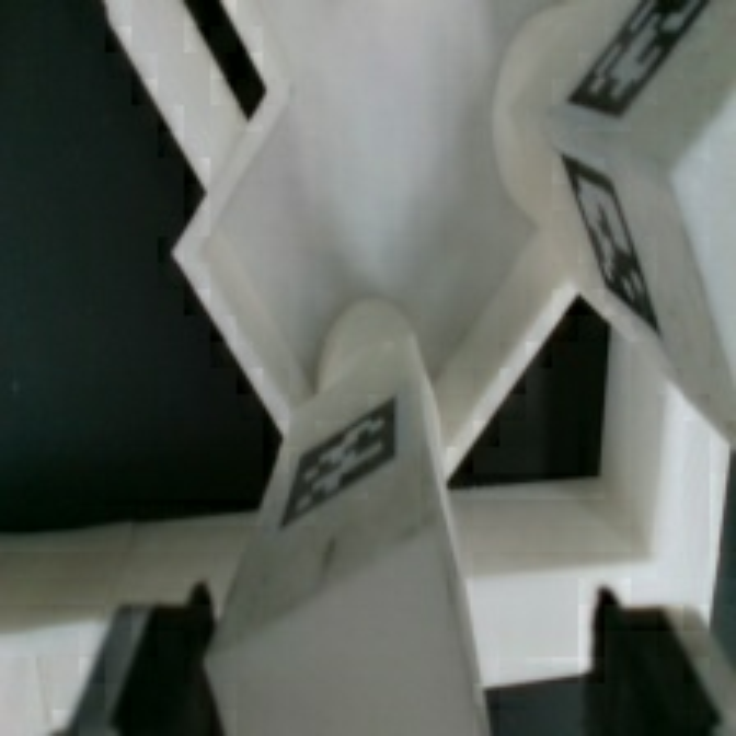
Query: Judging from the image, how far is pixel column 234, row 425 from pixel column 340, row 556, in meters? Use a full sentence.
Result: The actual distance between pixel column 234, row 425 and pixel column 340, row 556 is close to 0.102 meters.
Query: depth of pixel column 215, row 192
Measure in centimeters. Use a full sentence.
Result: The distance between the lens and pixel column 215, row 192 is 11.3 centimeters.
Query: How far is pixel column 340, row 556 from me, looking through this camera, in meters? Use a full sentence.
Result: Pixel column 340, row 556 lies at roughly 0.063 meters from the camera.
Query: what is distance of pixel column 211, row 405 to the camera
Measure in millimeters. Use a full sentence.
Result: Pixel column 211, row 405 appears at a camera distance of 156 millimeters.
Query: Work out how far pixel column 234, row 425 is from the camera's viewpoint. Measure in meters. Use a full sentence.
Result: The distance from the camera to pixel column 234, row 425 is 0.157 meters.
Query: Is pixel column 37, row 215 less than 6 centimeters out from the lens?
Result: No.
